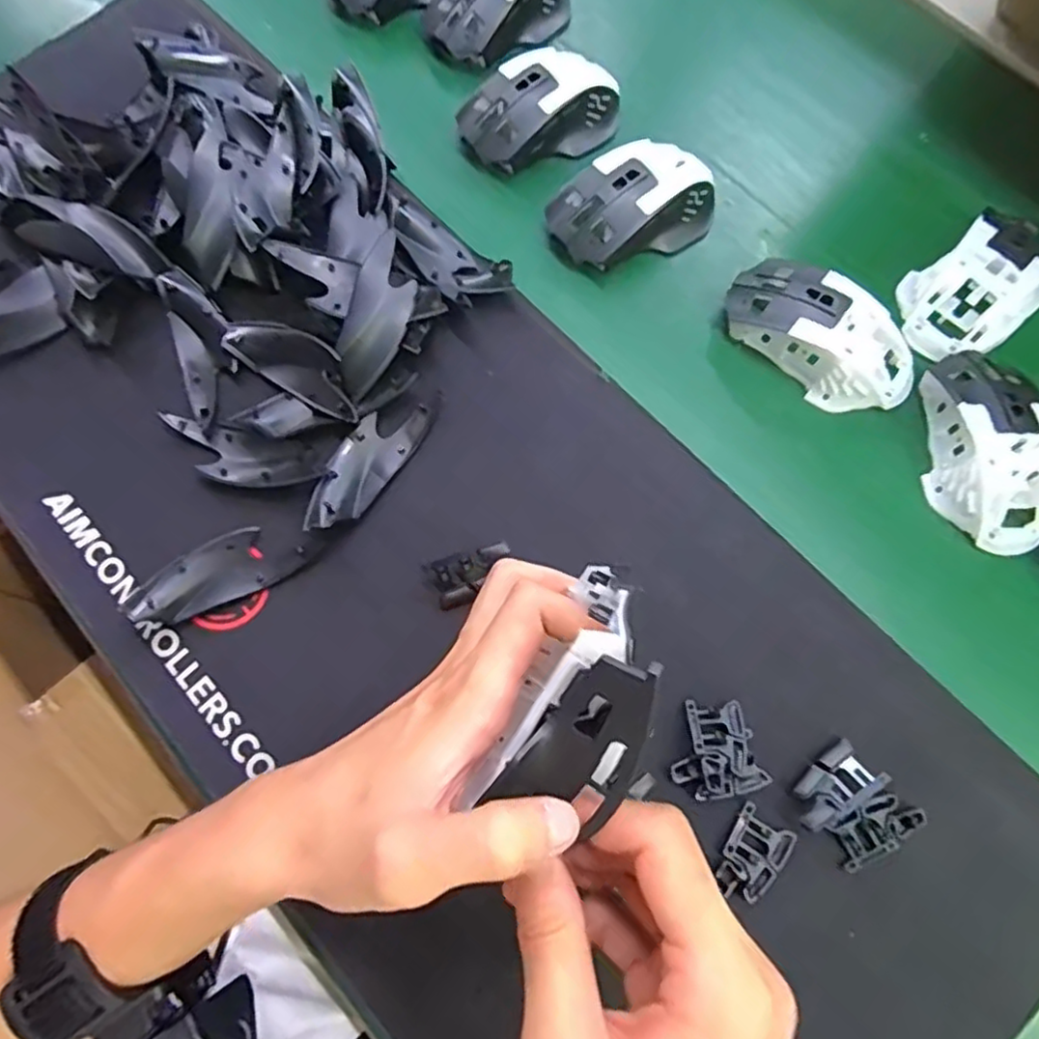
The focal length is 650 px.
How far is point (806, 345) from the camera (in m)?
0.361
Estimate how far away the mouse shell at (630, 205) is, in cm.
40.5
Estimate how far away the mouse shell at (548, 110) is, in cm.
43.9
